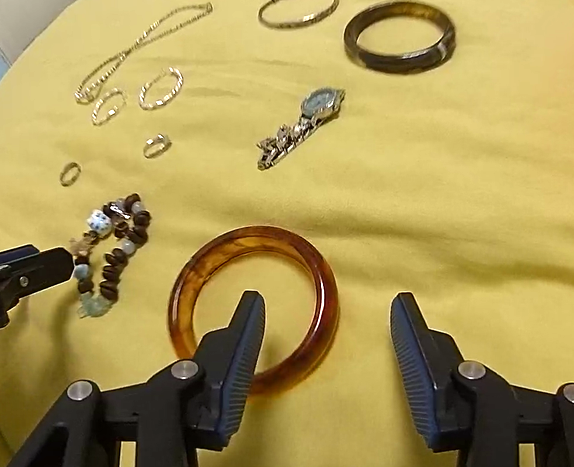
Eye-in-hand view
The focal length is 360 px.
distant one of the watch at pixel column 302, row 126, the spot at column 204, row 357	watch at pixel column 302, row 126
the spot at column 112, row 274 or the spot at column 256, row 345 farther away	spot at column 112, row 274
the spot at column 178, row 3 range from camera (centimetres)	32.9
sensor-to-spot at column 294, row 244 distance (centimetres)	15.3
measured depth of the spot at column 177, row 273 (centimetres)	17.1
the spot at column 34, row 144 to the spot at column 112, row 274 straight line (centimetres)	21.6
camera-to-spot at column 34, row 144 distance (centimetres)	28.6
